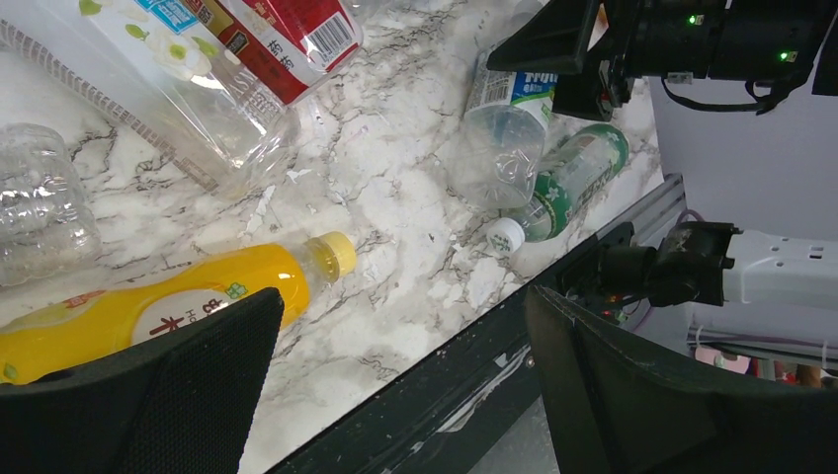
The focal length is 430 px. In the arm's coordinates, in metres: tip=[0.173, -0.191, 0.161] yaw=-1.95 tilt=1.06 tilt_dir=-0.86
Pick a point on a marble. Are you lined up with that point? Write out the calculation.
Marble: at (359, 187)
Spot straight below the gripper: (279, 277)
Gap right in the picture ~ 0.081 m
Gap up in the picture ~ 0.062 m
Picture right, in the arm's axes = (cos(yaw), sin(yaw)) = (cos(-1.95), sin(-1.95)) = (-0.370, -0.929)
Picture up, in the arm's axes = (-sin(yaw), cos(yaw)) = (0.929, -0.370)
Move = gap right * picture right + gap up * picture up = 0.081 * (-0.370, -0.929) + 0.062 * (0.929, -0.370) = (0.028, -0.098) m
Target = tip + move = (0.173, -0.191) + (0.028, -0.098) = (0.201, -0.289) m
Length of the move = sqrt(0.028**2 + (-0.098)**2) = 0.102 m
Lined up (within 0.02 m)? 0.102 >= 0.02, so no
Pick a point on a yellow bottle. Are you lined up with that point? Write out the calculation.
Yellow bottle: at (103, 321)
Spot straight below the gripper: (279, 277)
Gap right in the picture ~ -0.078 m
Gap up in the picture ~ -0.014 m
Picture right, in the arm's axes = (cos(yaw), sin(yaw)) = (cos(-1.95), sin(-1.95)) = (-0.370, -0.929)
Picture up, in the arm's axes = (-sin(yaw), cos(yaw)) = (0.929, -0.370)
Move = gap right * picture right + gap up * picture up = -0.078 * (-0.370, -0.929) + (-0.014) * (0.929, -0.370) = (0.016, 0.078) m
Target = tip + move = (0.173, -0.191) + (0.016, 0.078) = (0.189, -0.113) m
Length of the move = sqrt(0.016**2 + 0.078**2) = 0.080 m
Lined up (within 0.02 m)? 0.080 >= 0.02, so no
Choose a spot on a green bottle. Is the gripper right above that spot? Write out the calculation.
Green bottle: at (577, 168)
Spot straight below the gripper: (279, 277)
Gap right in the picture ~ 0.285 m
Gap up in the picture ~ 0.092 m
Picture right, in the arm's axes = (cos(yaw), sin(yaw)) = (cos(-1.95), sin(-1.95)) = (-0.370, -0.929)
Picture up, in the arm's axes = (-sin(yaw), cos(yaw)) = (0.929, -0.370)
Move = gap right * picture right + gap up * picture up = 0.285 * (-0.370, -0.929) + 0.092 * (0.929, -0.370) = (-0.020, -0.299) m
Target = tip + move = (0.173, -0.191) + (-0.020, -0.299) = (0.153, -0.490) m
Length of the move = sqrt((-0.020)**2 + (-0.299)**2) = 0.300 m
Lined up (within 0.02 m)? 0.300 >= 0.02, so no
